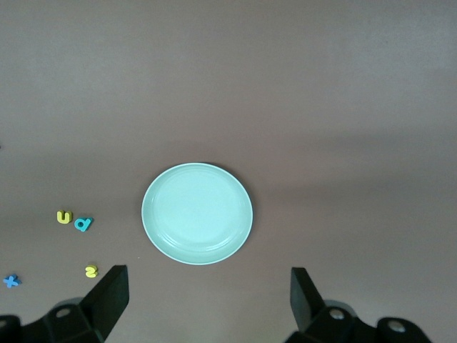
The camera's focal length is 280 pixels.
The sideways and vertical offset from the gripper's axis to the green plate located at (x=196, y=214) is 0.048 meters left and 0.058 meters down.
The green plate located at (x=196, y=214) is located 0.355 meters from the end effector's fingertips.
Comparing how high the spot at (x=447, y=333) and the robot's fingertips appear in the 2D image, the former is lower.
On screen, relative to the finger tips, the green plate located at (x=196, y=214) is higher.
